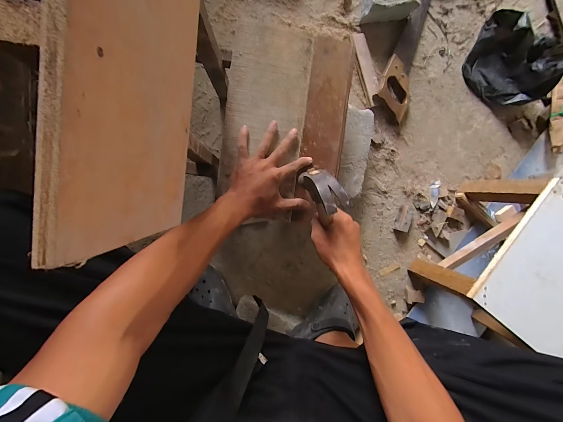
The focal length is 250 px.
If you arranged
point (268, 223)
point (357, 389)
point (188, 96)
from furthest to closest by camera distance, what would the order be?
point (268, 223) → point (357, 389) → point (188, 96)

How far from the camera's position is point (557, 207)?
466 millimetres

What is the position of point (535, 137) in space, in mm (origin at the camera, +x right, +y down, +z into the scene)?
(704, -204, 688)

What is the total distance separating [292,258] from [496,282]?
1.359 ft

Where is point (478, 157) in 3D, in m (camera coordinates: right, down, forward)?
(0.536, -0.145, 0.677)

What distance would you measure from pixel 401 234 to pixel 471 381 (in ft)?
1.221

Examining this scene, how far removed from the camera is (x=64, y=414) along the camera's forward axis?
14.9 centimetres

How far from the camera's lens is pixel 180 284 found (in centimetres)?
26.8

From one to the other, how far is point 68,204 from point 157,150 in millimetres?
98

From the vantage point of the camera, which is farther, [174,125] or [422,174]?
[422,174]

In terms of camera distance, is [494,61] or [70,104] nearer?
[70,104]

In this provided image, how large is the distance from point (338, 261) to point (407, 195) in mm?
411

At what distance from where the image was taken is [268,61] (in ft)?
1.483

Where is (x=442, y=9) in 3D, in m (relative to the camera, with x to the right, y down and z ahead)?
(0.414, -0.520, 0.641)

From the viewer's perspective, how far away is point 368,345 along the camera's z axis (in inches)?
13.06

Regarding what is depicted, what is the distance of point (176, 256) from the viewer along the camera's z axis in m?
0.271

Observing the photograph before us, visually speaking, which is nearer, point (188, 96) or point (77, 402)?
point (77, 402)

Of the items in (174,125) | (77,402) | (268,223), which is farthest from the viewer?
(268,223)

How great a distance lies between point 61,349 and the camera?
0.604 ft

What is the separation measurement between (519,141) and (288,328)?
31.67 inches

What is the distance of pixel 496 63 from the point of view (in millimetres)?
647

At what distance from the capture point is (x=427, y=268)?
60.1cm

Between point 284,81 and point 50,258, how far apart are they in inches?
17.70
